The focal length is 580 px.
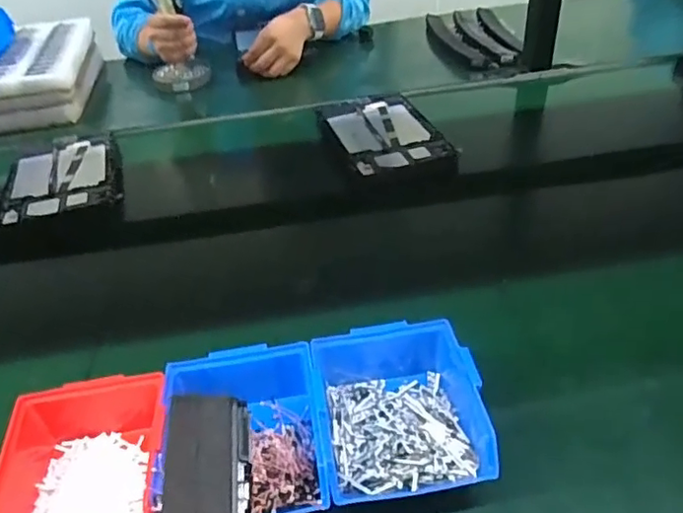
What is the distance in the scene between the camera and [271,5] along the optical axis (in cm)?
133.8

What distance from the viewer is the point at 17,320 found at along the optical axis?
0.837 m

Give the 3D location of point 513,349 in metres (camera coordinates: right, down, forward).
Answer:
(0.161, 0.087, 0.541)

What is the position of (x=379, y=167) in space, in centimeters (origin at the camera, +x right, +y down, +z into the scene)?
(5.4, -12.5, 81.2)

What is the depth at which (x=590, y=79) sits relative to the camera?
3.483 feet

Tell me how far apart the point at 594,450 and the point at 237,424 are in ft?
1.207

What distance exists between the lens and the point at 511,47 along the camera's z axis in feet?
3.694

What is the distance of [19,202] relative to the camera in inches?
31.67

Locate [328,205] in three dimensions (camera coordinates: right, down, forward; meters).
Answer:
(-0.018, -0.071, 0.813)

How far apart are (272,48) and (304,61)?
11.1cm

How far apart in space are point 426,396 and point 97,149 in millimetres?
681

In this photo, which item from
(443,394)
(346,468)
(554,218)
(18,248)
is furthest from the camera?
(554,218)

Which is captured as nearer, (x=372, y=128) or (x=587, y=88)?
(x=372, y=128)

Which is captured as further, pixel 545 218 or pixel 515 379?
pixel 545 218

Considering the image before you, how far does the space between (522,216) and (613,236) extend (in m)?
0.158

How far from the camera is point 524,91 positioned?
108.6cm

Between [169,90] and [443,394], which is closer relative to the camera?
[443,394]

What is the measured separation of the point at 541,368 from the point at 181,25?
87.3cm

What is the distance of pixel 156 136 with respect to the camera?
1.032 meters

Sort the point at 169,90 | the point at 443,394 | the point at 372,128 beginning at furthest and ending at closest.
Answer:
the point at 169,90
the point at 372,128
the point at 443,394

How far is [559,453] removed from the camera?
0.466 m

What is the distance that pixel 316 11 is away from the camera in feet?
3.777

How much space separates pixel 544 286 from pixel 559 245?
19.75 inches
